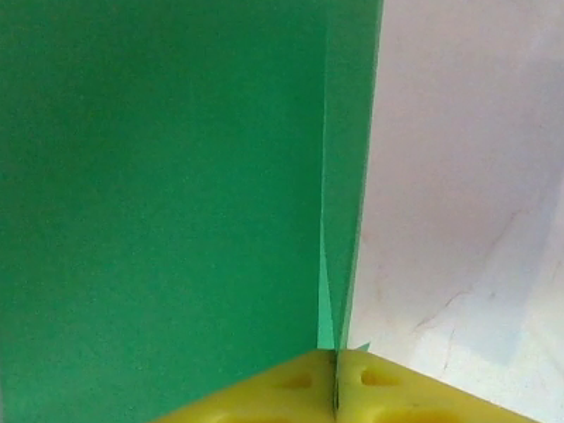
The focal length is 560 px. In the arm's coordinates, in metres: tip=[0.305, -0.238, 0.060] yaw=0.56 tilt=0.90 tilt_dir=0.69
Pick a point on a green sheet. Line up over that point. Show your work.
Green sheet: at (168, 181)
Where the gripper would land: (180, 294)
Gap right in the image ≈ 0.000 m
Gap up in the image ≈ 0.026 m
Image right, in the arm's axes = (cos(yaw), sin(yaw)) = (cos(0.56), sin(0.56)) = (0.847, 0.531)
Image up, in the arm's axes = (-sin(yaw), cos(yaw)) = (-0.531, 0.847)
Move = gap right · image right + gap up · image up = 0.000 · (0.847, 0.531) + 0.026 · (-0.531, 0.847) = (-0.014, 0.022) m
Target = tip + move = (0.305, -0.238) + (-0.014, 0.022) = (0.291, -0.216) m
Length of the move = √((-0.014)² + 0.022²) = 0.026 m
Lined up to begin with (within 0.02 m)? 0.026 ≥ 0.02, so no
